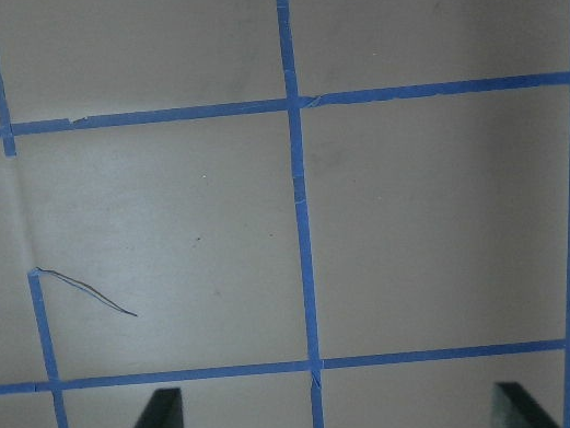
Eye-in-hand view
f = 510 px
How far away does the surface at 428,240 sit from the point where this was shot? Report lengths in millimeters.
approximately 451 mm
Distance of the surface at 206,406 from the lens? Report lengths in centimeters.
approximately 48.8 cm
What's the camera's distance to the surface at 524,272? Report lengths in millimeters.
approximately 455 mm
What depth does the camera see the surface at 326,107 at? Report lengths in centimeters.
approximately 43.0 cm
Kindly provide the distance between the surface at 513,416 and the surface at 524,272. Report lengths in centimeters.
approximately 36.2 cm
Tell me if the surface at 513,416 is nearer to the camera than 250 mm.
yes
